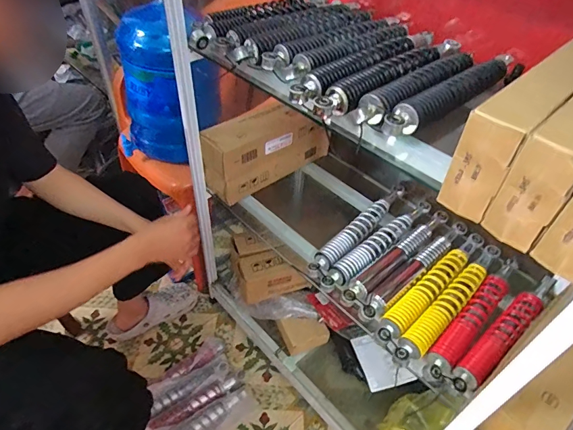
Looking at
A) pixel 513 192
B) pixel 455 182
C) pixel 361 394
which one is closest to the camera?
pixel 513 192

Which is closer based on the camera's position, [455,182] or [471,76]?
[455,182]

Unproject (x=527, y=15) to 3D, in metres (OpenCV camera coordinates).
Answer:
(0.437, -0.362, 0.702)

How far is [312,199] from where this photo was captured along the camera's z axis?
1.277 meters

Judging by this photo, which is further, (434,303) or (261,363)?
(261,363)

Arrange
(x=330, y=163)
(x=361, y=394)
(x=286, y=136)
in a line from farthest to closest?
1. (x=330, y=163)
2. (x=361, y=394)
3. (x=286, y=136)

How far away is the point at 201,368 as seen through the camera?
1059 mm

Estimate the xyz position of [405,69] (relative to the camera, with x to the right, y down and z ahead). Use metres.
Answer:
(0.185, -0.226, 0.600)

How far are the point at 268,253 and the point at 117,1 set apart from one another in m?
1.118

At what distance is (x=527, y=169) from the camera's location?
13.66 inches

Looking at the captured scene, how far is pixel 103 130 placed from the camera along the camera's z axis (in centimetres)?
153.1

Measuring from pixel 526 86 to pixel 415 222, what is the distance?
503 mm

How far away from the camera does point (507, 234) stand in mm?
383

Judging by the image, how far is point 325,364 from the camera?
3.642ft

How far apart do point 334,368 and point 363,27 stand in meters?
0.867

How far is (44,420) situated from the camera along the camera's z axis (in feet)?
1.877

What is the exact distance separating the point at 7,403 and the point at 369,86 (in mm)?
707

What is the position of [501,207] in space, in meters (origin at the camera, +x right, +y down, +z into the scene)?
(0.212, -0.007, 0.382)

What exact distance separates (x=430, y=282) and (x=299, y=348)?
45.1 centimetres

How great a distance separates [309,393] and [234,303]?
1.107 ft

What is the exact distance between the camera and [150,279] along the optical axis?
1101 mm

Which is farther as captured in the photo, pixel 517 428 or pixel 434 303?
pixel 434 303

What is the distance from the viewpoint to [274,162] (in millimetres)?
938
